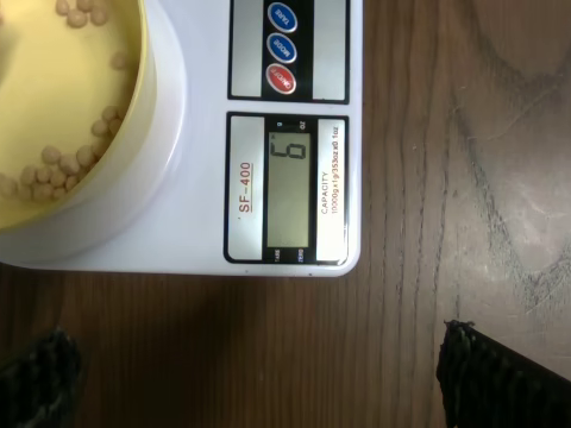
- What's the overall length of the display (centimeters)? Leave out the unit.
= 5.1
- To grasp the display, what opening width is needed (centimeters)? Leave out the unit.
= 1.9
